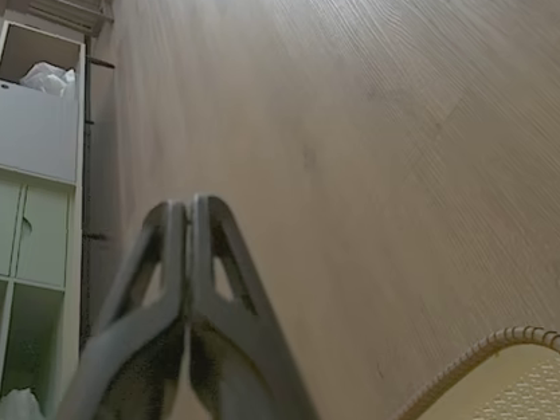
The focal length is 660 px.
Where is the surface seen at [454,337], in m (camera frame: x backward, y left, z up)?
(-0.727, -0.172, -0.125)

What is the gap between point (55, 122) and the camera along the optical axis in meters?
2.09

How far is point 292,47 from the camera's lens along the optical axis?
3.895ft

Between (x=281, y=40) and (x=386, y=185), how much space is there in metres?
0.48

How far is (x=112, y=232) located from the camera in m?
2.06

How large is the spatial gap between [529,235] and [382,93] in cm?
31.8

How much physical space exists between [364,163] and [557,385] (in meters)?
0.49

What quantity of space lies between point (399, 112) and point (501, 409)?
1.491 feet

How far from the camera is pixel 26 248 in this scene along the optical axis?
5.572ft

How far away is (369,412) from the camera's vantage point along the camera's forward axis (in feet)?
2.74

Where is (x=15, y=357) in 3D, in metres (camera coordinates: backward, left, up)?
(-1.671, 0.665, -0.373)

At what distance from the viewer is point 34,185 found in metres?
1.87

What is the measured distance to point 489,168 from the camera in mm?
719

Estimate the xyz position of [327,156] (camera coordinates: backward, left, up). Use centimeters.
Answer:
(-101.7, -6.9, 8.2)

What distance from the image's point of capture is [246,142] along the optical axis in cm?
129.7

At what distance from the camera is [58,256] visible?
1.73 metres
